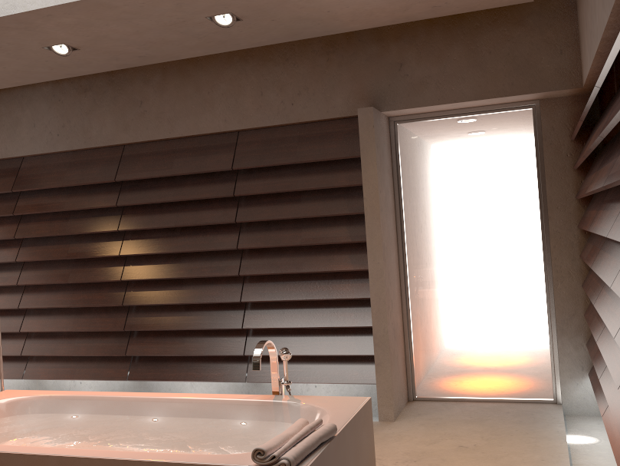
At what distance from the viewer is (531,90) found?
14.0ft

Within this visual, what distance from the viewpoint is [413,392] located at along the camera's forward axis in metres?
4.83

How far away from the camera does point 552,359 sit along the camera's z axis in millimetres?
4530

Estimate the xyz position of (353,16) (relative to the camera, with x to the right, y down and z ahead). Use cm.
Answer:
(26, -129, 404)

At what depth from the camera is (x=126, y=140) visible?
519cm

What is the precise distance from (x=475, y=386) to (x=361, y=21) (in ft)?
8.35

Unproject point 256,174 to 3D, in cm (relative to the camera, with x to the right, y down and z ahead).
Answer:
(-38, -42, 485)

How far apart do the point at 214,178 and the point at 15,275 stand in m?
1.94

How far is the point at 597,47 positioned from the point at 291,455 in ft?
7.63

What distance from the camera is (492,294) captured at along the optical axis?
15.2 ft

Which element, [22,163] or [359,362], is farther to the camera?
[22,163]

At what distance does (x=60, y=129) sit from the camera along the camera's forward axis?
17.7ft

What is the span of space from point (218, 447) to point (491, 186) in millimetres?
2754

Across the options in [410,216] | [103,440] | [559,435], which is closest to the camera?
[103,440]

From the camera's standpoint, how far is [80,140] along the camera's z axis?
5.32m

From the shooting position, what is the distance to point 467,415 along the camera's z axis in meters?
4.38

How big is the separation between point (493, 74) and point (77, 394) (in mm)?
3098

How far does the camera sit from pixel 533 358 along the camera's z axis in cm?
457

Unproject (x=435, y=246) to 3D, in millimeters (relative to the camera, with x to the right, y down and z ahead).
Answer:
(875, 95, 4755)

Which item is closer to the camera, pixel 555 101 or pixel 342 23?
pixel 342 23

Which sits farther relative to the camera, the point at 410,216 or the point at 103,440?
the point at 410,216

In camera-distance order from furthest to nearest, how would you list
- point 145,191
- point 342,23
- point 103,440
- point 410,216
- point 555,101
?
point 145,191 > point 410,216 > point 555,101 > point 342,23 > point 103,440

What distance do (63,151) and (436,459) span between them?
145 inches
